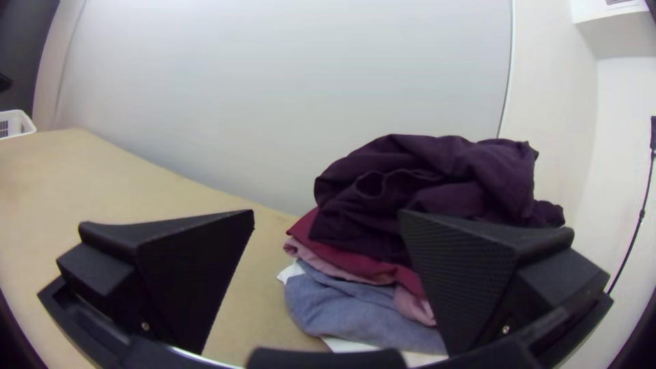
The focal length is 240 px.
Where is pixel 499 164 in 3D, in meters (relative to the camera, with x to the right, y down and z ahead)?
(0.136, 0.006, 0.151)

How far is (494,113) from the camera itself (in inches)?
23.44

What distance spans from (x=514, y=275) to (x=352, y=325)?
21.4 cm

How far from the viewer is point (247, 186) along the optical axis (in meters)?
0.60

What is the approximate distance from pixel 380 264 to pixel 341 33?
534mm

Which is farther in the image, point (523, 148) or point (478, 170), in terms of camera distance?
point (523, 148)

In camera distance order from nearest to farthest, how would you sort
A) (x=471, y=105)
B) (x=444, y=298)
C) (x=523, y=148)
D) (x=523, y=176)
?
(x=444, y=298) → (x=523, y=176) → (x=523, y=148) → (x=471, y=105)

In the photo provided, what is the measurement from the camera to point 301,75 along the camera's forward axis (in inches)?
21.98

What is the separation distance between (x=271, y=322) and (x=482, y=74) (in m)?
0.78

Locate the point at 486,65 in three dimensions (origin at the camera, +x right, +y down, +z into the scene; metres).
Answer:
(0.492, -0.283, 0.569)

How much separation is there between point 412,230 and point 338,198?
0.17m

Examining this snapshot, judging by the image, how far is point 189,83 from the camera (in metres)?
0.55

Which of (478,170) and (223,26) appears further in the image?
(223,26)

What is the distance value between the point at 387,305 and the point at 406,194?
12.0 centimetres

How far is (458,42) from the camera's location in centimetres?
55.4

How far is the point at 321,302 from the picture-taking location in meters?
0.24

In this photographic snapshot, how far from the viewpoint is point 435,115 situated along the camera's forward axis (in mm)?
589

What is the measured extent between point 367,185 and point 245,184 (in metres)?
0.46

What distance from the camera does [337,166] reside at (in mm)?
278

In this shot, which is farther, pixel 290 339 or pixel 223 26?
pixel 223 26

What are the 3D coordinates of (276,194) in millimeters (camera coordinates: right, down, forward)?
(-138, 100, 607)

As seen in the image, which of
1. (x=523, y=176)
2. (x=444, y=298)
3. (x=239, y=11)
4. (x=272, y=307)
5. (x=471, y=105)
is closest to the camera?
(x=444, y=298)

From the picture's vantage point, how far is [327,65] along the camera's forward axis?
0.55 m
